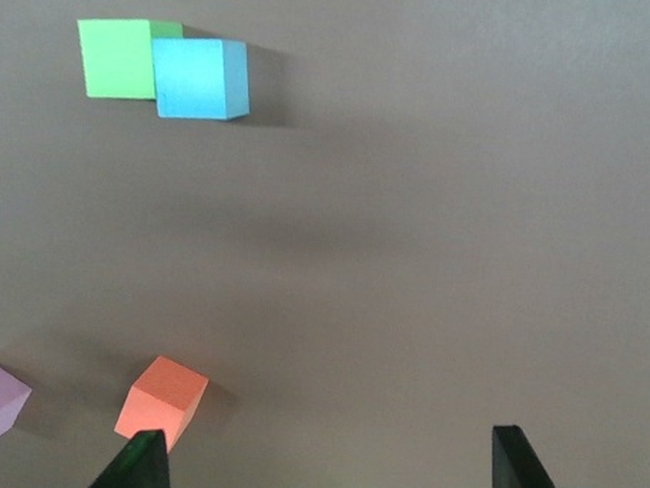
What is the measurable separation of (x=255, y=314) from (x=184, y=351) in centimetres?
9.7

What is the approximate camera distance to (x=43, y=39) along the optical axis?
20.62 inches

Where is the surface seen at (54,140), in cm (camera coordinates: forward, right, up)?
(55.6, -26.3, 10.1)

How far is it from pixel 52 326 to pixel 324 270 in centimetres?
32.0

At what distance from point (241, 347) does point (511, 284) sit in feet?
0.924

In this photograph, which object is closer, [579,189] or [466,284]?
[579,189]

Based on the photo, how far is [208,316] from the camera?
0.583 m

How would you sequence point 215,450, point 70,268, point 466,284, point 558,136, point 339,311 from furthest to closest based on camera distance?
point 215,450 > point 70,268 > point 339,311 > point 466,284 > point 558,136

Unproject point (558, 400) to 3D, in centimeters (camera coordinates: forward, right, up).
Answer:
(53.0, 23.0, -15.5)

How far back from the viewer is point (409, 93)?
1.530ft

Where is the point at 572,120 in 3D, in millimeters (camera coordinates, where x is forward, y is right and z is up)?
(443, 206, 103)

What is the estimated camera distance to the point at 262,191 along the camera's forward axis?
1.724ft

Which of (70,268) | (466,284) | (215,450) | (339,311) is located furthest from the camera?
(215,450)

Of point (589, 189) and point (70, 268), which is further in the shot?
point (70, 268)

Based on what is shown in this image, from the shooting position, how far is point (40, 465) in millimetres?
707

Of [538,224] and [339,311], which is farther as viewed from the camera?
[339,311]

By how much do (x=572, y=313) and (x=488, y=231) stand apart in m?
0.112

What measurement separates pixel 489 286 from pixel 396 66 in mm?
216

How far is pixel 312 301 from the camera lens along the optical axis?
0.552m

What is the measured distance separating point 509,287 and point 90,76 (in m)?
0.405

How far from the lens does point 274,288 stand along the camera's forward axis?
0.557 meters

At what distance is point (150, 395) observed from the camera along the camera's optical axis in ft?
1.823

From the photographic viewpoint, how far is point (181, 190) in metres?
0.544
